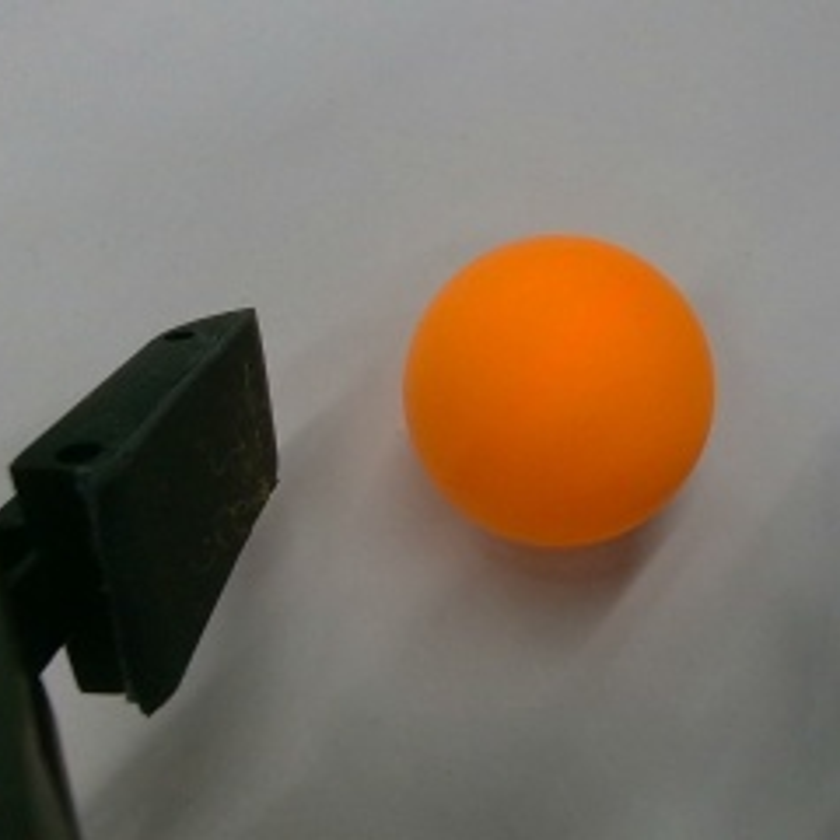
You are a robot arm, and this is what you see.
For a two-finger grasp, how wide is the orange ball at column 561, row 355? Report lengths in inches. Number only.
1.4
For this image, determine the depth of the orange ball at column 561, row 355. Report lengths in inches. Number only.
3.4
